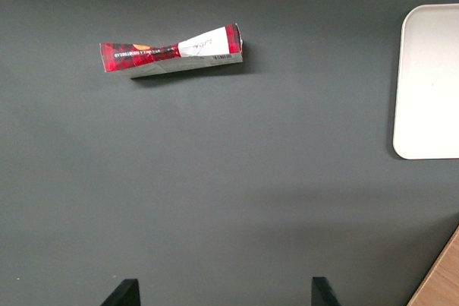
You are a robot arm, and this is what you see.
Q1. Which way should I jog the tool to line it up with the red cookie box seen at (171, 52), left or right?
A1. Should be left.

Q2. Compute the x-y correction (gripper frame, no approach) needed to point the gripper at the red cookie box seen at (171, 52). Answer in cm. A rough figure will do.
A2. Move 10 cm to the left and 20 cm up.

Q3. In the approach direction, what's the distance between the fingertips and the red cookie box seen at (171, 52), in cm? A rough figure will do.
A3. The red cookie box seen at (171, 52): 31 cm.

